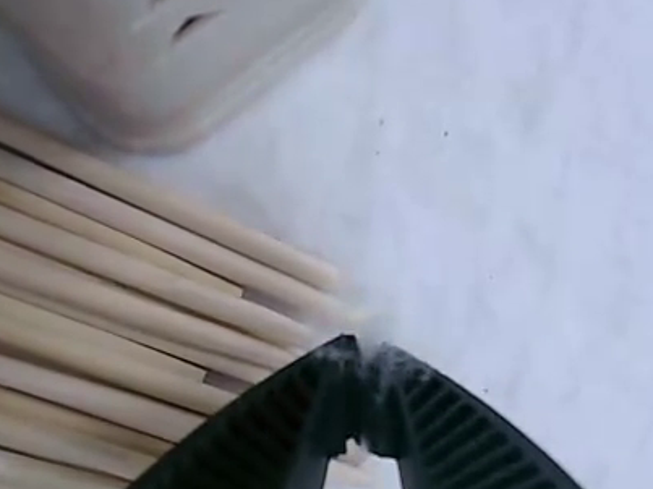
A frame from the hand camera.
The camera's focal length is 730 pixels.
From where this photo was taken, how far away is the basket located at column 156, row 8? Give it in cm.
10.2 cm
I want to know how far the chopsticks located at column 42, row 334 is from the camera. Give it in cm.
15.2 cm
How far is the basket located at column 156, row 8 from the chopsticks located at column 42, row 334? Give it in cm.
7.8 cm
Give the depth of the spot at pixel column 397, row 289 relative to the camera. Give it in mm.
161 mm
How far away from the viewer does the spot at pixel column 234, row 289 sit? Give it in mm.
158 mm
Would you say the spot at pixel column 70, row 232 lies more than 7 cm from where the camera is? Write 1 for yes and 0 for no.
1
